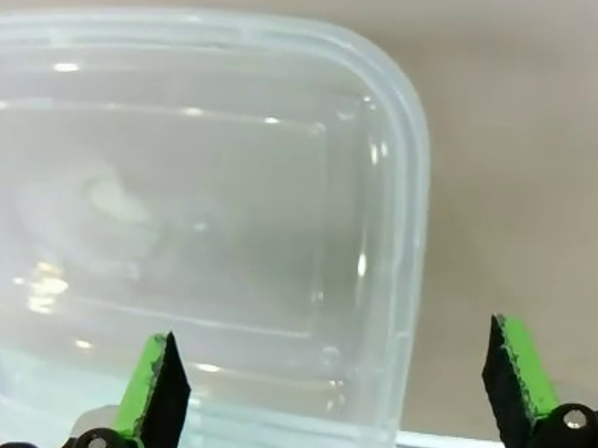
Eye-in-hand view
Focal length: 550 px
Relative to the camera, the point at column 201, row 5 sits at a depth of 23.8 centimeters.
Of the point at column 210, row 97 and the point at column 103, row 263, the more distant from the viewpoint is the point at column 103, row 263.
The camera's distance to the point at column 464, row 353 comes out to 26.7 centimeters.
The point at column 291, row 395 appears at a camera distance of 30.2 centimeters.
